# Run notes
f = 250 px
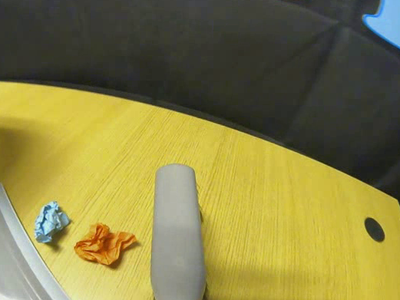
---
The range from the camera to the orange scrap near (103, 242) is 8 inches.
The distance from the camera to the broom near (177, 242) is 5 inches.
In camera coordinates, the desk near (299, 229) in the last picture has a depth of 11 inches.
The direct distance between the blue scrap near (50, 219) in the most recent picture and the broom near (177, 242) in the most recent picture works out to 6 inches.
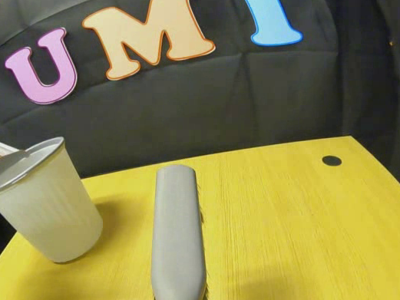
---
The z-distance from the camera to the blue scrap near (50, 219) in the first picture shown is 8 inches.
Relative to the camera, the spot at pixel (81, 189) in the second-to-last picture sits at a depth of 10 inches.
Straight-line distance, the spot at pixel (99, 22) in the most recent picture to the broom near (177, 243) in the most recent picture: 27 inches.
